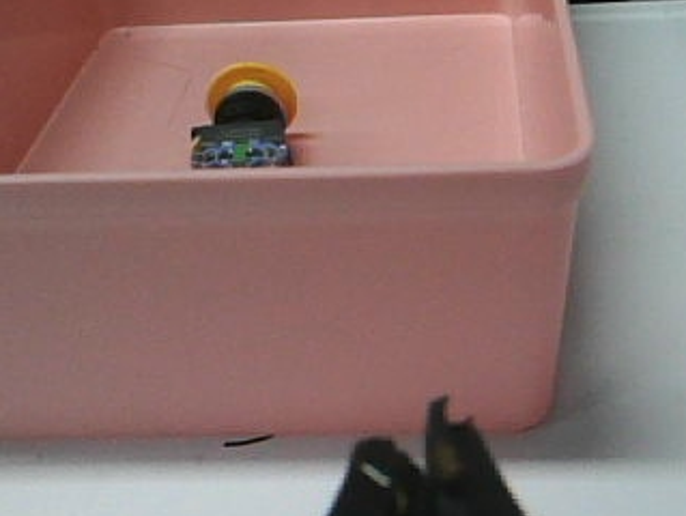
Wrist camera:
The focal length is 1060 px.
Work out how far the spot at (x=396, y=7) is from the camera's viewpoint. -> 56.0 cm.
Work out how far the spot at (x=465, y=181) is from the camera's viewpoint. -> 25.8 cm.
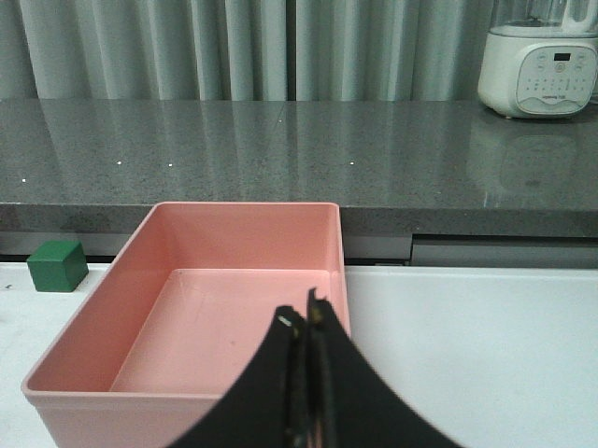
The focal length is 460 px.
Work out how far the spot at (x=225, y=373) is from the camera's viewpoint. -> 47.0 cm.
Work out how far the spot at (x=379, y=329) is from the camera's viewpoint. -> 53.3 cm.
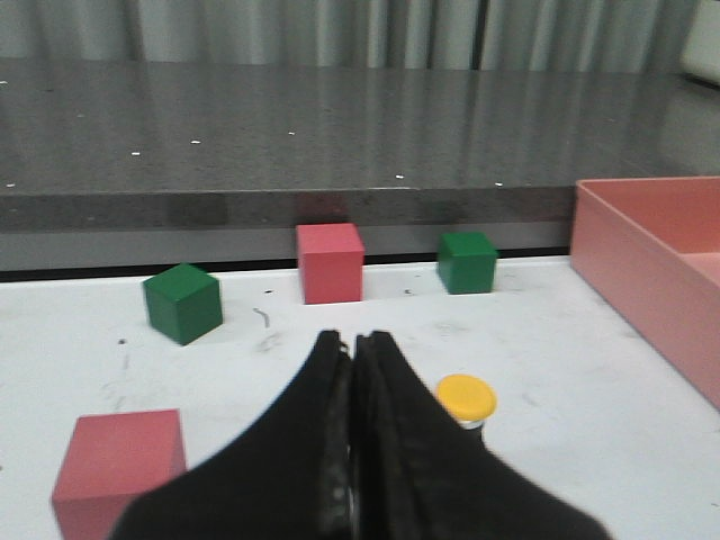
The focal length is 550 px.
Work out how far the spot at (x=340, y=403) is from the camera's viewpoint. -> 9.5 cm.
Work out how far the spot at (x=358, y=203) is from the camera's viewpoint. -> 59.0 cm.
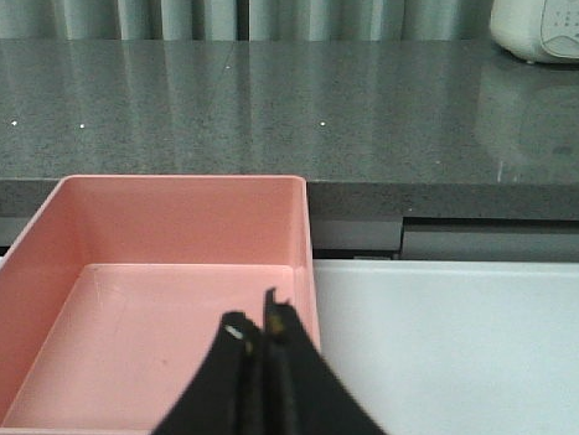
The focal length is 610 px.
Work out how far the spot at (x=218, y=25) is from the camera's viewpoint. -> 118.1 cm.
Work out how far the spot at (x=470, y=21) is from the camera's viewpoint. -> 120.4 cm.
